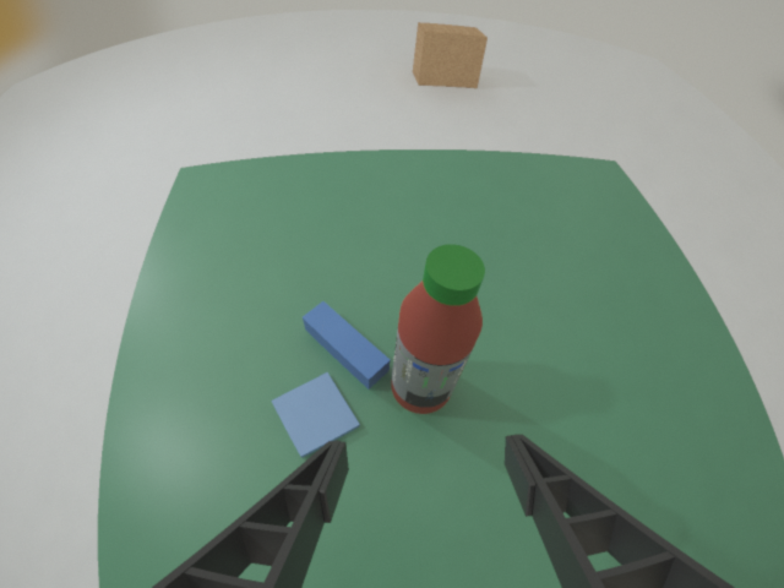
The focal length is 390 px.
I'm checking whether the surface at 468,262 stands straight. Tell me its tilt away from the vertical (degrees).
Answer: Approximately 90 deg.
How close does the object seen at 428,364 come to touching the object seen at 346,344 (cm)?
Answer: Approximately 0.4 centimetres.
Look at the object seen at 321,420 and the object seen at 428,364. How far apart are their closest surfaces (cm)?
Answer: Approximately 3.6 centimetres.
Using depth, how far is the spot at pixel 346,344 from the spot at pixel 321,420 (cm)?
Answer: Approximately 6.3 centimetres.
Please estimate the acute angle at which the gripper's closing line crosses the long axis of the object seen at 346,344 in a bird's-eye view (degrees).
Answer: Approximately 43 deg.
